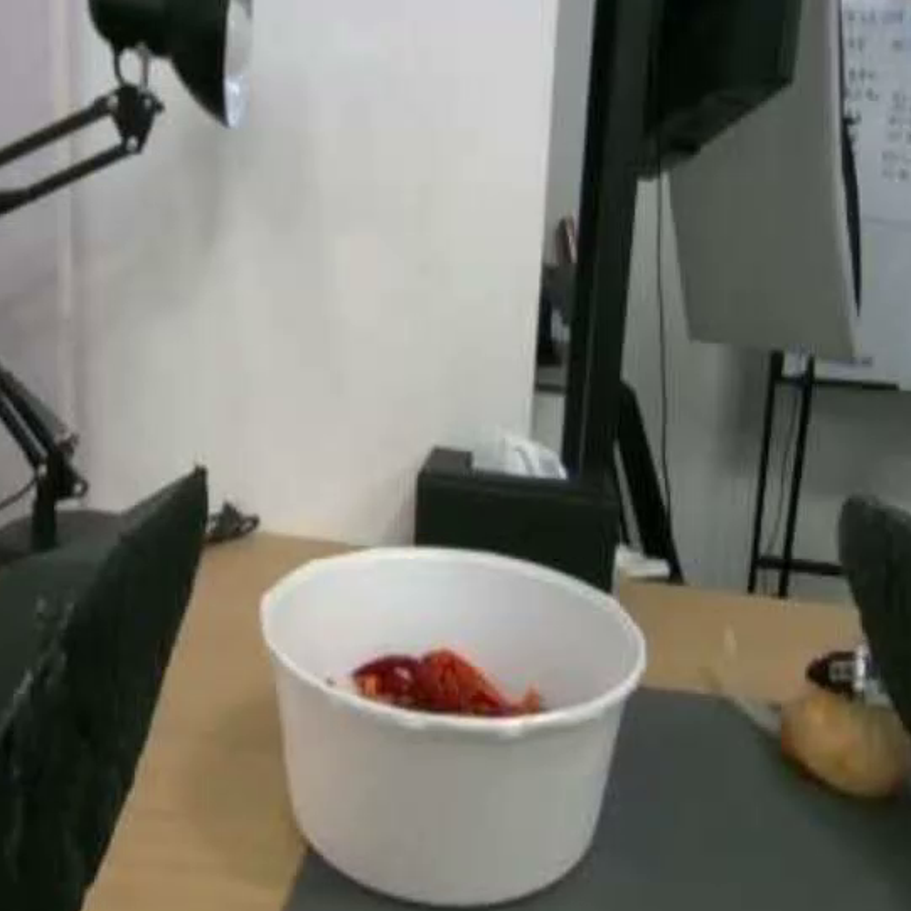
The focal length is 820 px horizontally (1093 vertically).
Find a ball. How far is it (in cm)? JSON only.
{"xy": [847, 741], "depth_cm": 53.5}
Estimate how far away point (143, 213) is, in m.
0.92
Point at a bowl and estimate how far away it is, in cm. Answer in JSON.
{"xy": [452, 770], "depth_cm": 40.1}
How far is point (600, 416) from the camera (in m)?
1.04
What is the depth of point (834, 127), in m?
1.63
